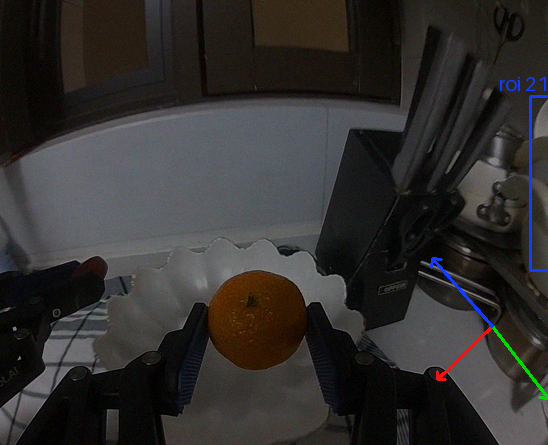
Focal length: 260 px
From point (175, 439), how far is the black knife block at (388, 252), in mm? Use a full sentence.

The estimated distance from the black knife block at (388, 252) to point (175, 439) is 271 millimeters.

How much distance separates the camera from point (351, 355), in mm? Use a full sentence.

The distance from the camera to point (351, 355) comes out to 79 millimeters.

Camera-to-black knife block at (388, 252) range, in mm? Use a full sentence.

As far as I can tell, the black knife block at (388, 252) is 258 millimeters from the camera.

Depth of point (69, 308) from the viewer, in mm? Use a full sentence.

Point (69, 308) lies at roughly 96 millimeters from the camera.

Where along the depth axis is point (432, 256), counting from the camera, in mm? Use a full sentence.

The image puts point (432, 256) at a depth of 323 millimeters.

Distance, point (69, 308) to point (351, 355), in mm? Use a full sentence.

The 3D distance between point (69, 308) and point (351, 355) comes to 132 millimeters.

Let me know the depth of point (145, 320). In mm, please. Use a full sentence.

Point (145, 320) sits 282 millimeters from the camera.

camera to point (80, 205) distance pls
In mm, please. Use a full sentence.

The camera is separated from point (80, 205) by 332 millimeters.

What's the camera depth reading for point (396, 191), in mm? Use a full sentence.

Seen from the camera, point (396, 191) lies at a depth of 197 millimeters.

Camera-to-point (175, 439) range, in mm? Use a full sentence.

The depth of point (175, 439) is 142 millimeters.

